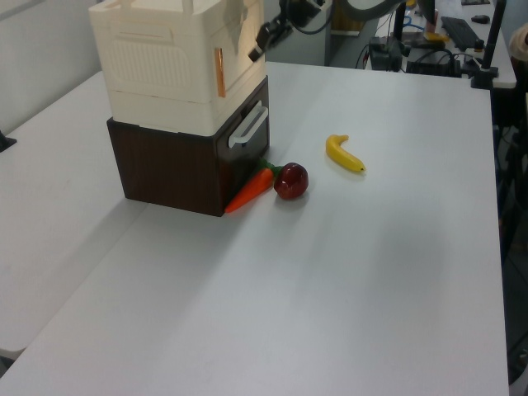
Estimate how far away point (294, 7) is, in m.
0.987
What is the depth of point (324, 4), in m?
0.977
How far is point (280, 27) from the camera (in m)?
1.010
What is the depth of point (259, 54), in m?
1.082
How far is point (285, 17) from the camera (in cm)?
100.1
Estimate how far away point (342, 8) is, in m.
0.889
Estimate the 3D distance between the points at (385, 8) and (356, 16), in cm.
5.1
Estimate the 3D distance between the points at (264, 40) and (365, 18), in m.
0.231
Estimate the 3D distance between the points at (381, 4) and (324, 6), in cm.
16.3
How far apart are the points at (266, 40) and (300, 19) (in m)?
0.080
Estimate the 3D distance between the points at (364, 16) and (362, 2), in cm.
2.9
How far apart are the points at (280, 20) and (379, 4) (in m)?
0.229
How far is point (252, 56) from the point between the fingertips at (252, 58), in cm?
1.5
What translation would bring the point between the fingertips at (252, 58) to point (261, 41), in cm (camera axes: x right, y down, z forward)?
2.2, -2.0, -5.3
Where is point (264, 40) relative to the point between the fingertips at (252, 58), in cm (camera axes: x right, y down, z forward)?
2.7, -1.6, -7.4
